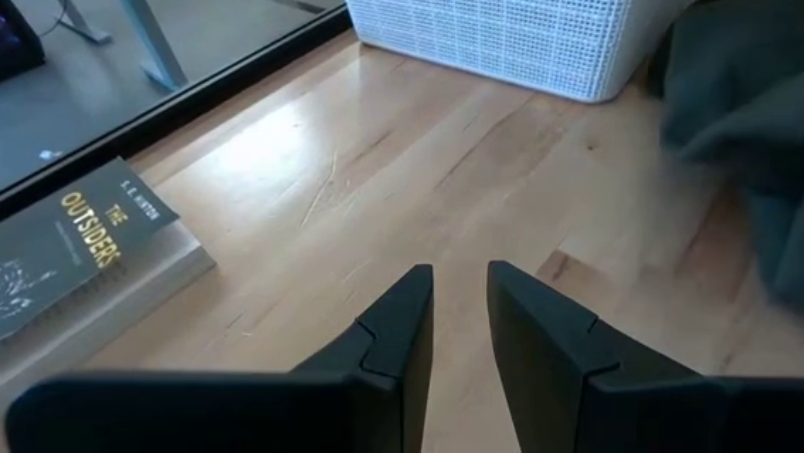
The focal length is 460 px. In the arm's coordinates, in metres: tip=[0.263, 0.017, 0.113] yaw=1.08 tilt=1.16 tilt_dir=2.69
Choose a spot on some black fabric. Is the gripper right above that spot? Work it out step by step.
Black fabric: pixel (776, 102)
Where the gripper would land: below the image
Offset right in the image: about 0.159 m
Offset up in the image: about 0.123 m
Image right, in the arm's axes = (cos(yaw), sin(yaw)) = (cos(1.08), sin(1.08)) = (0.471, 0.882)
Image up, in the arm's axes = (-sin(yaw), cos(yaw)) = (-0.882, 0.471)
Move = offset right * image right + offset up * image up = 0.159 * (0.471, 0.882) + 0.123 * (-0.882, 0.471) = (-0.034, 0.198) m
New position = tip + move = (0.263, 0.017) + (-0.034, 0.198) = (0.229, 0.215) m
Distance to move = sqrt((-0.034)^2 + 0.198^2) = 0.201 m
Lined up (within 0.02 m)? 0.201 >= 0.02, so no
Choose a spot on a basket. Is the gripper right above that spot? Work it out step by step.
Basket: pixel (543, 14)
Where the gripper would land: below the image
Offset right in the image: about 0.079 m
Offset up in the image: about 0.269 m
Image right, in the arm's axes = (cos(yaw), sin(yaw)) = (cos(1.08), sin(1.08)) = (0.471, 0.882)
Image up, in the arm's axes = (-sin(yaw), cos(yaw)) = (-0.882, 0.471)
Move = offset right * image right + offset up * image up = 0.079 * (0.471, 0.882) + 0.269 * (-0.882, 0.471) = (-0.200, 0.196) m
New position = tip + move = (0.263, 0.017) + (-0.200, 0.196) = (0.063, 0.213) m
Distance to move = sqrt((-0.200)^2 + 0.196^2) = 0.280 m
Lined up (within 0.02 m)? 0.280 >= 0.02, so no
